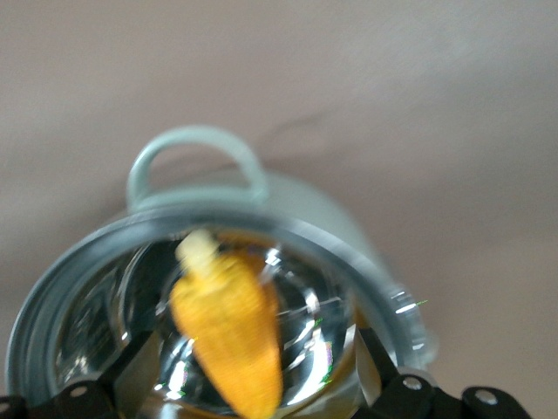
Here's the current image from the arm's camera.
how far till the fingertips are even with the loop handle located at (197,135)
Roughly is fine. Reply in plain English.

Approximately 14 cm.

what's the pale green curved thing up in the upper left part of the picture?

a loop handle

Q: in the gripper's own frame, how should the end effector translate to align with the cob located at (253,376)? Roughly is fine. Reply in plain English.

1 cm to the left and 4 cm down in the end effector's frame.

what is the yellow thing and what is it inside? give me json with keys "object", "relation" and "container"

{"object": "corn cob", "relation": "in", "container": "pot"}

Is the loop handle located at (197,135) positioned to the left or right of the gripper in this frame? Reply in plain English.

It's left for the loop handle located at (197,135).

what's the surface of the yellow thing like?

bumpy, with rows of kernels

